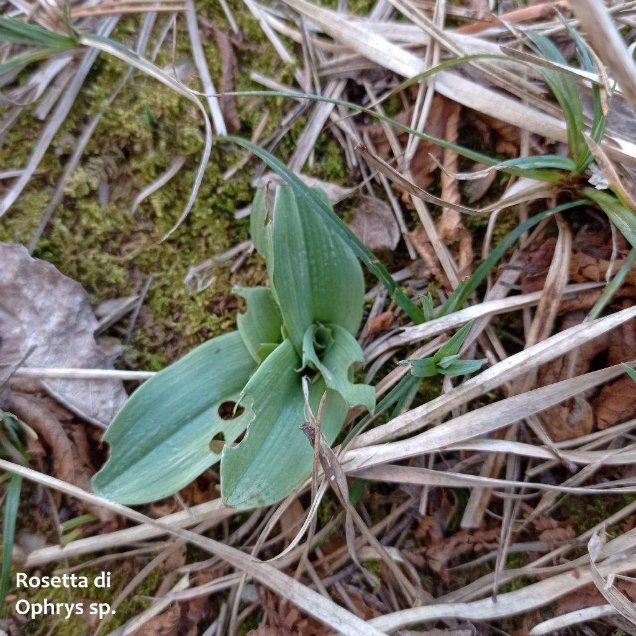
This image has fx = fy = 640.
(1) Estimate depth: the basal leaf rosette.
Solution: 6.3 inches
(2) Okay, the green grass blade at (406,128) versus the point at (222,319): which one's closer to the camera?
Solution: the green grass blade at (406,128)
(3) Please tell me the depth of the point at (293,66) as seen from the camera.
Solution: 7.6 inches
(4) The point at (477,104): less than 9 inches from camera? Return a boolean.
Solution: true
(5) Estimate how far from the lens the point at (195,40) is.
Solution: 7.7 inches
